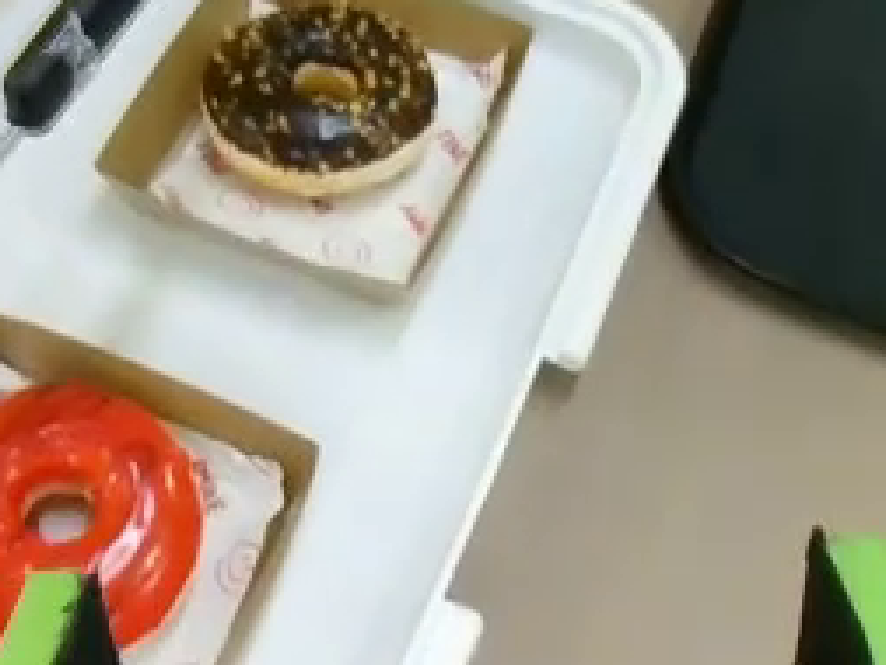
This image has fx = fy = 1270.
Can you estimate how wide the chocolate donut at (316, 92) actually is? 9.0 centimeters or so.
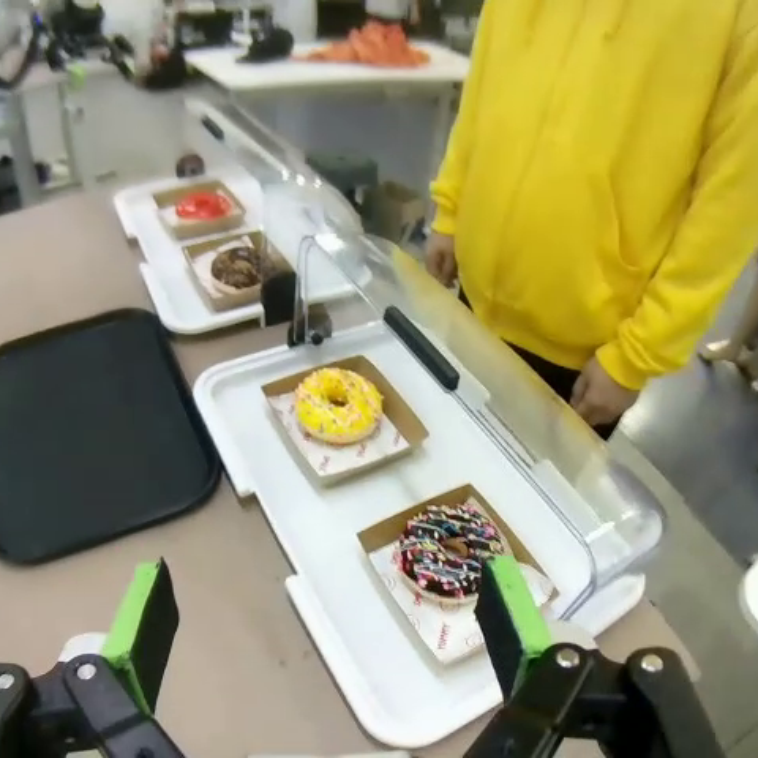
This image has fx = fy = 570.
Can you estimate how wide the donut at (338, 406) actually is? 9.0 centimeters or so.
